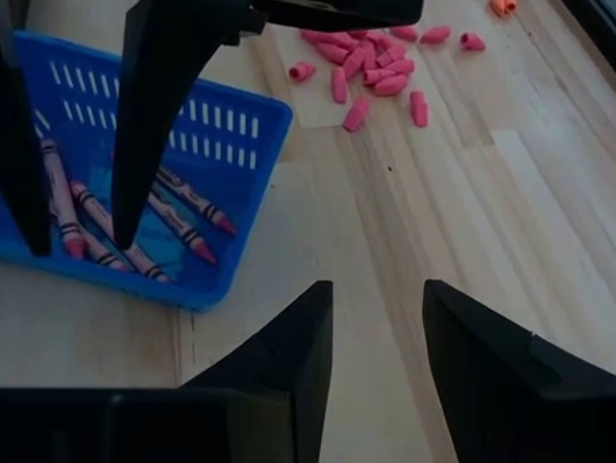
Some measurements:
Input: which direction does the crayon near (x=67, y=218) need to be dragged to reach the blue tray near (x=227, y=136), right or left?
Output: Right
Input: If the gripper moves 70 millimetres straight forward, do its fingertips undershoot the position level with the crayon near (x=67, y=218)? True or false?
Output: True
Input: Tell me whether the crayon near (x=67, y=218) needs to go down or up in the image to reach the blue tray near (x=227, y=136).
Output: Up
